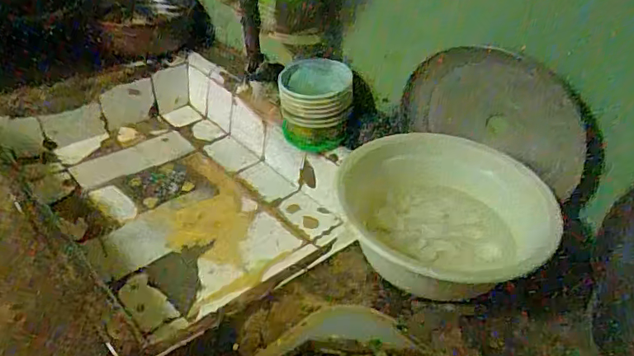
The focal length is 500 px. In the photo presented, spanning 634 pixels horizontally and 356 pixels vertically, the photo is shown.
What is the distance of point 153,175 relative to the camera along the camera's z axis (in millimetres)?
883

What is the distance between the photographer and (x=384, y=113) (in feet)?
2.50

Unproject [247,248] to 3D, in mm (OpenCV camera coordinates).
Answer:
(-107, 108, 770)

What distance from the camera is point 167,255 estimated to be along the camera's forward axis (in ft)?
2.44

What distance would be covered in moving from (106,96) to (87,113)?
0.164 ft

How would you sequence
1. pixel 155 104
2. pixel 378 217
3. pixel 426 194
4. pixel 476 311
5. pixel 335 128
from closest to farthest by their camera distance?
pixel 476 311 < pixel 378 217 < pixel 426 194 < pixel 335 128 < pixel 155 104

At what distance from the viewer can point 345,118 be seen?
795 mm

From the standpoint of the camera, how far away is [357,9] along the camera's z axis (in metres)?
0.65

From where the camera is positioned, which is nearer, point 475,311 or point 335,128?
point 475,311

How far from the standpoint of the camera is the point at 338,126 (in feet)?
2.65

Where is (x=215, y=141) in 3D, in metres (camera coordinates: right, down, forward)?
(-0.201, -0.073, 0.997)

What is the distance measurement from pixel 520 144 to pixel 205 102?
0.62 m

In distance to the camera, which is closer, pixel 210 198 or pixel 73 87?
pixel 210 198

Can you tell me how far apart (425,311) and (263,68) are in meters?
0.46

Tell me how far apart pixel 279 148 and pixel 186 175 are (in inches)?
6.71

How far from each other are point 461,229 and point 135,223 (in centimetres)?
49.9

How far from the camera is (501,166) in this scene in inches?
26.19

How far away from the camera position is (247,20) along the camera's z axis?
0.79 metres

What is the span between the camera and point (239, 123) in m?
0.95

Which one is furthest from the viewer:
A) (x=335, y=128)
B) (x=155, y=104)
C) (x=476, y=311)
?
(x=155, y=104)

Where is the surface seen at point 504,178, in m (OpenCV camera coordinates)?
(0.248, 0.001, 0.661)

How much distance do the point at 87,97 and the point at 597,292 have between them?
0.89 meters

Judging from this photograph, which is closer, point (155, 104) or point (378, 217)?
point (378, 217)
